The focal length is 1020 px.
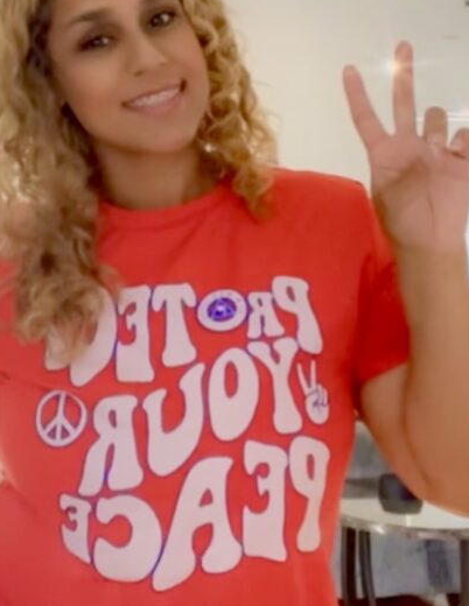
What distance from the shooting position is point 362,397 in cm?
81

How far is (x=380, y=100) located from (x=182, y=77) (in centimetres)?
388

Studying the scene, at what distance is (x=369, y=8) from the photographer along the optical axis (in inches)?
153

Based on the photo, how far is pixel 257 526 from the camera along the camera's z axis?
0.72m

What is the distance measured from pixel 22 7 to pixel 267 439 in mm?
434

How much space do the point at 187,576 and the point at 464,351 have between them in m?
0.25

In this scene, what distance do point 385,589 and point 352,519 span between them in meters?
0.73

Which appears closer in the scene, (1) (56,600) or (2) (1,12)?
(1) (56,600)

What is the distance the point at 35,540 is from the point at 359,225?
0.34 metres

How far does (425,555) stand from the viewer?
117 inches

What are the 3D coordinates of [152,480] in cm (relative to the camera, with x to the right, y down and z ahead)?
(-6, 13, 72)

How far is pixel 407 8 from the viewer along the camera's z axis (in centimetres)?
379

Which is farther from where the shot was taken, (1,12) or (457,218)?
(1,12)

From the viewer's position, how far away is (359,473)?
107 inches

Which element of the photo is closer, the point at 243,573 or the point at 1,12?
the point at 243,573

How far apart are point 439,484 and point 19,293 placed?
356mm

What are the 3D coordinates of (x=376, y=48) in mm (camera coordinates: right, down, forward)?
(607, -1099, 4508)

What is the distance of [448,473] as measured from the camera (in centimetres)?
76

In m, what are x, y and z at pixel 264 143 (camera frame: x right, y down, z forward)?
(0.03, -0.14, 0.91)

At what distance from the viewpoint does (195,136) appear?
86cm

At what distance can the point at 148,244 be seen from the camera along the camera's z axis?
0.80 metres
